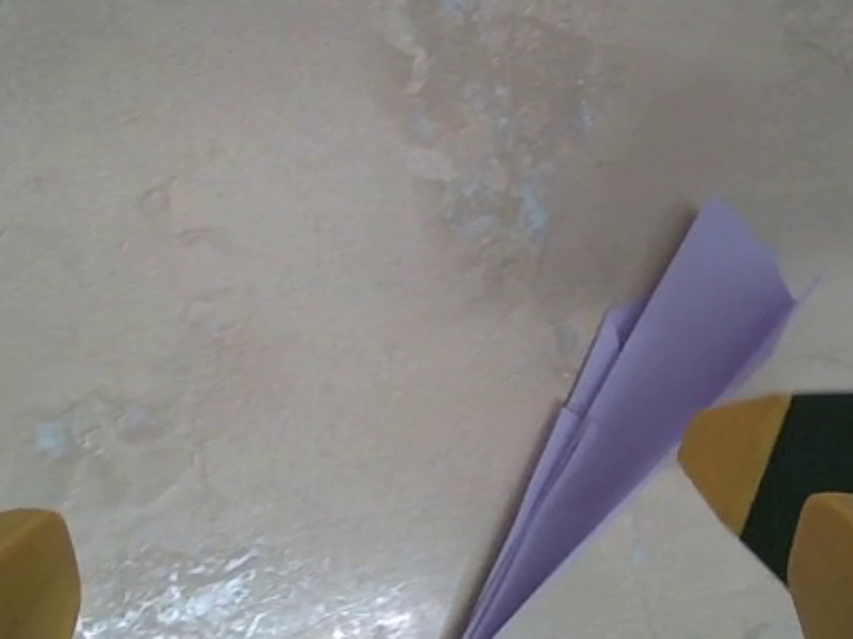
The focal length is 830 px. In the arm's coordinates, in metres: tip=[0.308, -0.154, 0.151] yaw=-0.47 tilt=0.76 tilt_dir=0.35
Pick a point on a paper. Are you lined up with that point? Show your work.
Paper: pixel (669, 352)
Going straight down, the gripper lands at: (130, 404)
Offset right in the image ≈ 0.197 m
Offset up in the image ≈ 0.007 m
Image right, in the arm's axes = (cos(yaw), sin(yaw)) = (cos(-0.47), sin(-0.47)) = (0.892, -0.453)
Image up, in the arm's axes = (-sin(yaw), cos(yaw)) = (0.453, 0.892)
Move = offset right × image right + offset up × image up = 0.197 × (0.892, -0.453) + 0.007 × (0.453, 0.892) = (0.179, -0.083) m
Goal = tip + move = (0.308, -0.154) + (0.179, -0.083) = (0.487, -0.237) m
Distance to move = √(0.179² + (-0.083)²) = 0.197 m
Lined up (within 0.02 m)? 0.197 ≥ 0.02, so no
